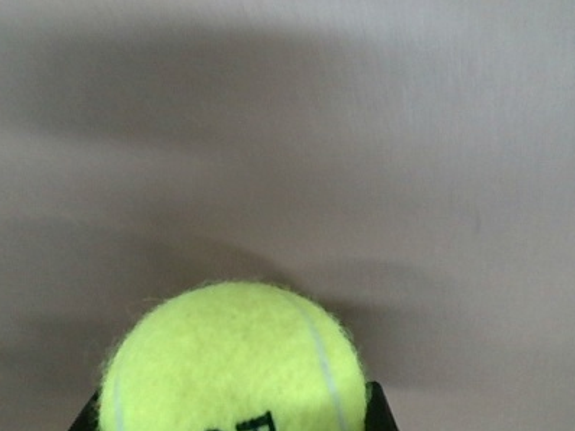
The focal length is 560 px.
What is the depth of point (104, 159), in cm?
17.1
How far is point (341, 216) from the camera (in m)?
0.174
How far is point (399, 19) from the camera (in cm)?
16.0
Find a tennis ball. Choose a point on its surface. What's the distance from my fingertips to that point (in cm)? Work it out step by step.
Where the fingertips would meet: at (239, 408), depth ≈ 16.4 cm
Tennis ball: at (233, 397), depth ≈ 12.1 cm
Forward = object depth - fingertip depth = 12.1 - 16.4 = -4.3 cm
Right of the fingertips ≈ 0.1 cm
Down from the fingertips ≈ -1.8 cm
Total distance = sqrt(forward^2 + right^2 + down^2) = sqrt((-4.3)^2 + 0.1^2 + (-1.8)^2) = 4.7 cm
